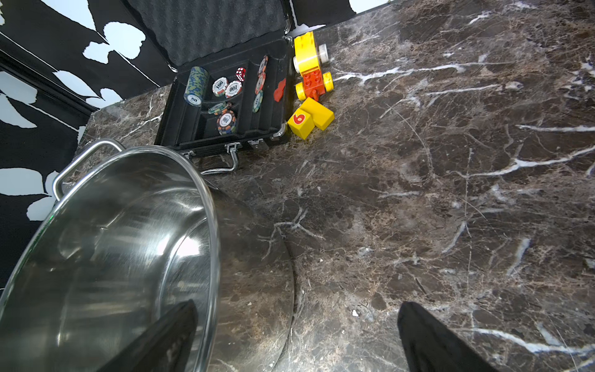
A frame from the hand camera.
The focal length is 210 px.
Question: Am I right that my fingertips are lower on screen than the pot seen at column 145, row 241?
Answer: yes

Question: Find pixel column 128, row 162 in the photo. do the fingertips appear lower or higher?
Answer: lower

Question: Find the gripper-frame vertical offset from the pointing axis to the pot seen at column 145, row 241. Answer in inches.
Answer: down: 4.3

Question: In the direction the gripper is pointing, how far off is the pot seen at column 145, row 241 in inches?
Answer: 7.0

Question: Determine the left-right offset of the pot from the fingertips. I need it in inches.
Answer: left: 8.6

